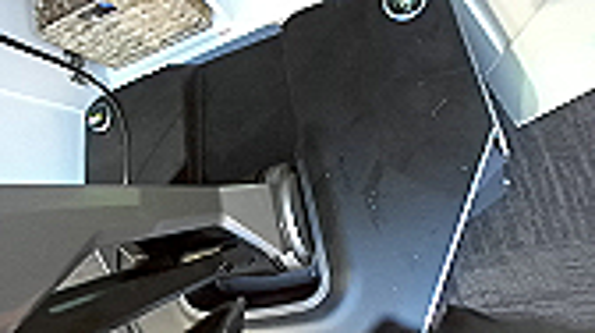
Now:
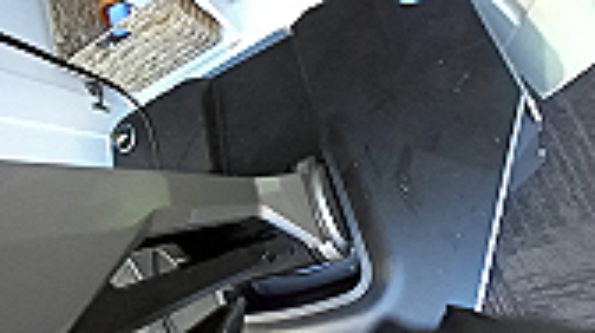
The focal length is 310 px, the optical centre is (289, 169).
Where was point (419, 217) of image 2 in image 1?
[382, 234]
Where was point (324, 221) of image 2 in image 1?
[288, 232]
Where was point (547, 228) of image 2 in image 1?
[504, 249]
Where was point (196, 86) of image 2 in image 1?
[179, 73]
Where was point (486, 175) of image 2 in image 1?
[450, 200]
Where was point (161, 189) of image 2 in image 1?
[111, 203]
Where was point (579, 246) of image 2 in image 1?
[530, 269]
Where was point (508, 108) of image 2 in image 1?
[479, 138]
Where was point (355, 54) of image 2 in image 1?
[341, 64]
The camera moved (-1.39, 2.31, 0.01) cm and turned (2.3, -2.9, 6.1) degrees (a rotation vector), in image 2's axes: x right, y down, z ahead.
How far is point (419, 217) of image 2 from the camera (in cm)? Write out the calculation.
In image 1: (382, 234)
Lens distortion: small
With the camera's turn undone = (382, 234) rotated by (-2.3, 2.9, -6.1) degrees = (408, 237)
Parallax in y = 237 − 217 = 20 px
Pixels from centre = 237 − 169 = 68 px
Depth = (focal length × move down − pixels from centre × move ahead) / parallax = (310 × 2.31 − 68 × 0.01) / 20 = (716.1 − 0.68) / 20 = 715.42 / 20 = 35.8 cm
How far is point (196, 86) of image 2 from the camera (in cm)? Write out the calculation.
In image 1: (179, 73)
Lens distortion: small
With the camera's turn undone = (179, 73) rotated by (-2.3, 2.9, -6.1) degrees = (189, 99)
Parallax in y = 99 − 86 = 13 px
Pixels from centre = 99 − 169 = -70 px
Depth = (focal length × move down − pixels from centre × move ahead) / parallax = (310 × 2.31 − (-70) × 0.01) / 13 = (716.1 − (-0.7)) / 13 = 716.8 / 13 = 55.1 cm
